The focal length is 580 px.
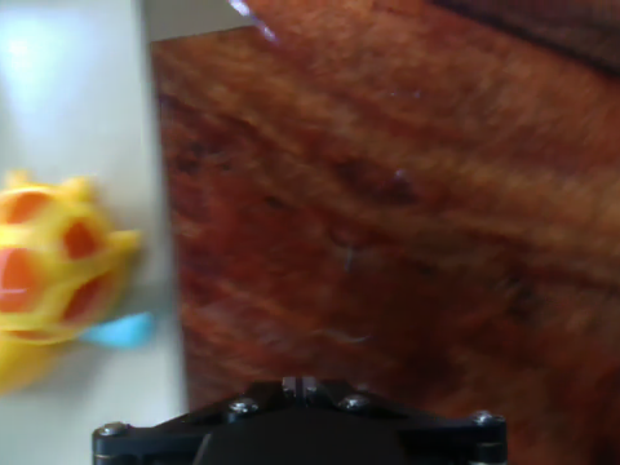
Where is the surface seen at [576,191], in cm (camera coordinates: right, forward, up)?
(22.4, 49.2, 3.4)

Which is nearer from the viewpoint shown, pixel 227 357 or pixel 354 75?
pixel 354 75

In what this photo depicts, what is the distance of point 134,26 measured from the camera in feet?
0.889

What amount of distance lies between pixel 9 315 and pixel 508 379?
0.418m

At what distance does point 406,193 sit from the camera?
51.4cm

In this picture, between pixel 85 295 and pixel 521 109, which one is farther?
pixel 521 109

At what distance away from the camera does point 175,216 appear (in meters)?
0.548

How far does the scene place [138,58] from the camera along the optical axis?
0.272 meters

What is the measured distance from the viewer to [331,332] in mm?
537

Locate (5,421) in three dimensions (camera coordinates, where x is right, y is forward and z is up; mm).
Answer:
(-156, 301, -97)

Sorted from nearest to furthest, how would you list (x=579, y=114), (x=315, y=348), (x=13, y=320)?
(x=13, y=320)
(x=579, y=114)
(x=315, y=348)

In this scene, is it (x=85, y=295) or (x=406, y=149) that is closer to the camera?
(x=85, y=295)

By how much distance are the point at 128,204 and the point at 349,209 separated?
273 mm

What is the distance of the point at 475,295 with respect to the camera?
514 millimetres

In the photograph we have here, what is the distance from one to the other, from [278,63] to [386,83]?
0.098 metres

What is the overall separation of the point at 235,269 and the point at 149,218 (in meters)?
0.270

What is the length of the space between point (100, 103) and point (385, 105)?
28.9 cm

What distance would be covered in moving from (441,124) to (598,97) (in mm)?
128

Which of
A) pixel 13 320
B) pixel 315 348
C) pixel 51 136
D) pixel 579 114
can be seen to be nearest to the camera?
pixel 13 320

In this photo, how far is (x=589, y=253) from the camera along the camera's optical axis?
49.6 centimetres

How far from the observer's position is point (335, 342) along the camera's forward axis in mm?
537

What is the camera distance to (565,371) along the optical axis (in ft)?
1.668

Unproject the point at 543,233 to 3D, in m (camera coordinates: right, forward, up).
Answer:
(0.199, 0.500, -0.001)
